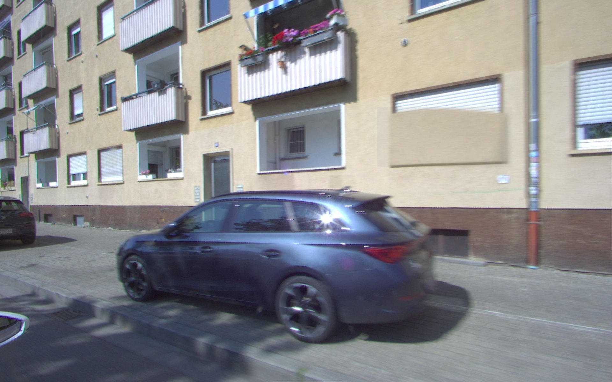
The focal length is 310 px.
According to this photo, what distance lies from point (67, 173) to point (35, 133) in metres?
3.10

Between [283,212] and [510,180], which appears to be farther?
[510,180]

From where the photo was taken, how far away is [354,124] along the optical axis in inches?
273

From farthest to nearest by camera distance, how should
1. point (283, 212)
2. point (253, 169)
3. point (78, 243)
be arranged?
point (78, 243) > point (253, 169) > point (283, 212)

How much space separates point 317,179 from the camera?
24.4 ft

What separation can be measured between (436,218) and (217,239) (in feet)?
14.1

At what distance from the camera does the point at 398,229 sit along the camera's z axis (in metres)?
3.04

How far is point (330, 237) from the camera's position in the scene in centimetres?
303

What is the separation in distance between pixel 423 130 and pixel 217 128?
7.07m

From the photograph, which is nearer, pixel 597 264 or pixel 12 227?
pixel 597 264

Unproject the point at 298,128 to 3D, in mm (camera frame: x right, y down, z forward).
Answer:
(-237, -1979, 9468)

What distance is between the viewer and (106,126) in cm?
1266

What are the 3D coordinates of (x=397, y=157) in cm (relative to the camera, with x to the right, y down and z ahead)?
(190, -79, 654)

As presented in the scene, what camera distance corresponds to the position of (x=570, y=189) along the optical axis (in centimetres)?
503

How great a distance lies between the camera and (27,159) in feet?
56.6

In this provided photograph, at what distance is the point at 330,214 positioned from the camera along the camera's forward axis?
3.15m

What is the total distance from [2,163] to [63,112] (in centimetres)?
900

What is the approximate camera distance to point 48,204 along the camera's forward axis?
628 inches

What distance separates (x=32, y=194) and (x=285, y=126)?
16249mm

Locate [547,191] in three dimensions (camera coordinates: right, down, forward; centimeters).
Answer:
(397, -9, 515)

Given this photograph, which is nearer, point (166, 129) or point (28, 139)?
point (166, 129)

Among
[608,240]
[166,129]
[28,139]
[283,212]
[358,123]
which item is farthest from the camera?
[28,139]

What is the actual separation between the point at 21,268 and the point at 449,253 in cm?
866
